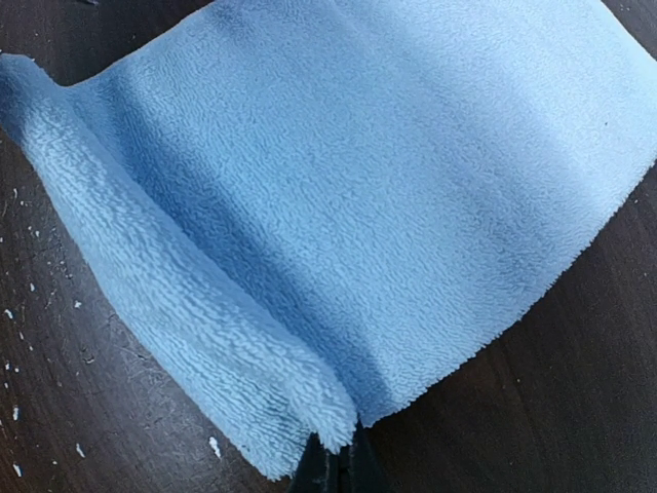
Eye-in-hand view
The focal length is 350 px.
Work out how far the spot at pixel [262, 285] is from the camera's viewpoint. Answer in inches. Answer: around 4.2 inches
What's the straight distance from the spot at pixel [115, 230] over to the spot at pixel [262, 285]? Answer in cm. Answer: around 4.8 centimeters
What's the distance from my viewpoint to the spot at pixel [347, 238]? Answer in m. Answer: around 0.111 meters
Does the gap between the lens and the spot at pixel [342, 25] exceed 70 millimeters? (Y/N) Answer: Y
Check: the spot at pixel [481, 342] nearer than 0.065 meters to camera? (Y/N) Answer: N
